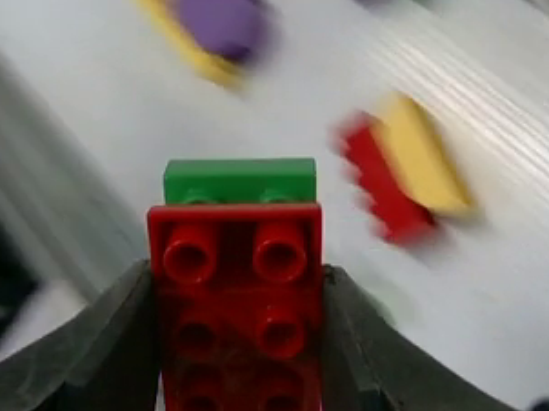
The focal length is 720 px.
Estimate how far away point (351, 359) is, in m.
0.093
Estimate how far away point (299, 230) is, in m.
0.131
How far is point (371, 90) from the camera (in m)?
0.378
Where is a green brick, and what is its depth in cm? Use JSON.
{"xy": [193, 182], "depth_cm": 14.2}
